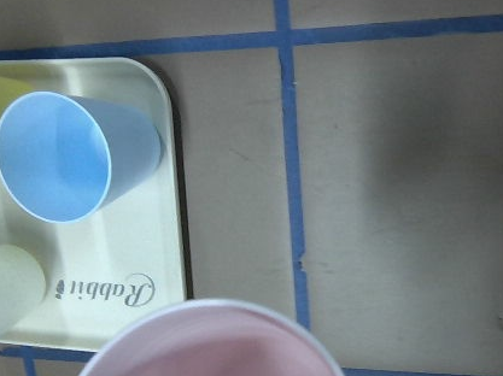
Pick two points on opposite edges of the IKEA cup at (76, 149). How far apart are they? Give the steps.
True size ≈ 7.7 cm
Endpoints: (65, 222), (85, 98)
Size in the image = √((85 − 65)² + (222 − 98)²) = 126 px
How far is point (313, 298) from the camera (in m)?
0.408
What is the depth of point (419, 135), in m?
0.364
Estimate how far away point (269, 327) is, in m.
0.192
